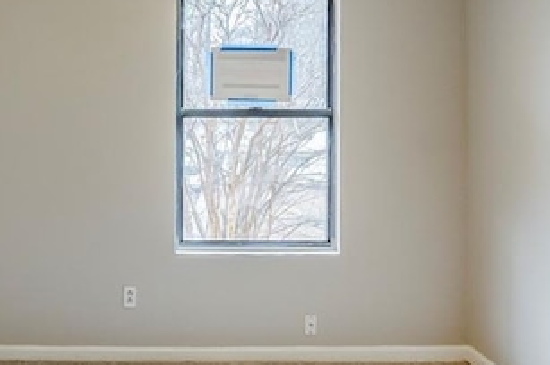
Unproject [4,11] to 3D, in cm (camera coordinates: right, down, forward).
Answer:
(-153, -97, 299)

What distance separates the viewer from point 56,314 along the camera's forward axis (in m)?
3.19

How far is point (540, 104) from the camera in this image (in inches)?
113

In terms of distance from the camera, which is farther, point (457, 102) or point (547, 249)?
point (457, 102)

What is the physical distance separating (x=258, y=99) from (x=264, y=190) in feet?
1.77

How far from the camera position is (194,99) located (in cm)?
331

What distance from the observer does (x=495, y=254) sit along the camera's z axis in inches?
130

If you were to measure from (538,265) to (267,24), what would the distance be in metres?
1.84

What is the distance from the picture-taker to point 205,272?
3314mm

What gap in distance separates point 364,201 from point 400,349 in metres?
0.86

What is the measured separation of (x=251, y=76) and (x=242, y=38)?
9.6 inches

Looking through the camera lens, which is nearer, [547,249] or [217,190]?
[547,249]

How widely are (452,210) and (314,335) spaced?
1059 millimetres

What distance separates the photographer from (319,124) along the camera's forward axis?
136 inches

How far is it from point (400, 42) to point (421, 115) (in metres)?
0.43

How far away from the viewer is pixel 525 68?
2.96m

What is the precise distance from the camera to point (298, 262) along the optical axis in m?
3.39

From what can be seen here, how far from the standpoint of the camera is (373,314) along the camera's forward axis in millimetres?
3479

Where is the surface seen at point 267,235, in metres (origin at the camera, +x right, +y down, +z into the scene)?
(-0.06, 0.30, 3.46)

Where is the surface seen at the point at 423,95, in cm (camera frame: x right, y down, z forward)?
(82, -50, 343)
